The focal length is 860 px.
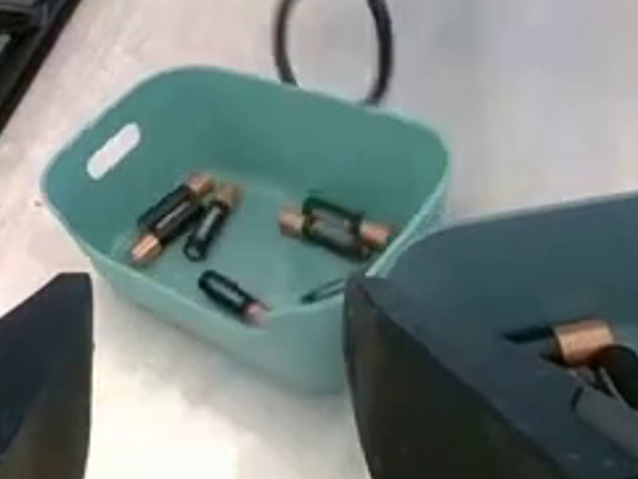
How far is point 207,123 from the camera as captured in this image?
409 mm

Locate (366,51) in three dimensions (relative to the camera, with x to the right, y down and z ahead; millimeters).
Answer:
(24, -104, 486)

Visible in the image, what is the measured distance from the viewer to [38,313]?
0.296 feet

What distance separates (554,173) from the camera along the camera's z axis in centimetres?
39.9

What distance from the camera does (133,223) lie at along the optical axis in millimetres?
398

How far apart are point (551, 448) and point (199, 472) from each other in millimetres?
264

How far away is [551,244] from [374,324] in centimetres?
24.3

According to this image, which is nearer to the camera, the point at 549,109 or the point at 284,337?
the point at 284,337

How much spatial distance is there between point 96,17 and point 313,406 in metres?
0.351

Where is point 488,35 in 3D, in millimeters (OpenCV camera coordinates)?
(86, -109, 478)

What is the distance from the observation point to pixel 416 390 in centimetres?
8.8

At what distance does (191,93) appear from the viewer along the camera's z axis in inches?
15.68

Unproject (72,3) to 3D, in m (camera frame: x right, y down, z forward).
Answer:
(-0.173, -0.167, 0.578)

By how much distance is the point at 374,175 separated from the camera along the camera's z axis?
1.241 feet

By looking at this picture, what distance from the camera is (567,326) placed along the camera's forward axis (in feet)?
1.064

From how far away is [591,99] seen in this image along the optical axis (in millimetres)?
430

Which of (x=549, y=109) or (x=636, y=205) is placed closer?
(x=636, y=205)

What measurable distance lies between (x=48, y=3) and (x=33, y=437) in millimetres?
551

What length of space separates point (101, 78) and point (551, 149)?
260 mm
